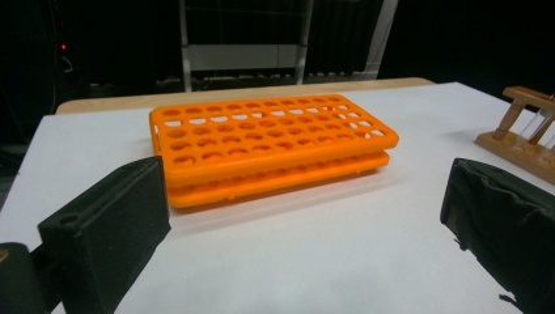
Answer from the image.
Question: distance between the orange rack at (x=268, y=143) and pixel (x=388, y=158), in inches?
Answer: 5.5in.

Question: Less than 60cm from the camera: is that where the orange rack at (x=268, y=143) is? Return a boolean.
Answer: True

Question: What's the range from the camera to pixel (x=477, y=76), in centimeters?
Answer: 110.0cm.

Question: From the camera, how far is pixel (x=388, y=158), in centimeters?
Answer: 31.5cm.

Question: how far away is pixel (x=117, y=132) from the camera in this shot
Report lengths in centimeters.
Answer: 34.1cm.

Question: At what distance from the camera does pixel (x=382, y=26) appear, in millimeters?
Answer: 2528mm.

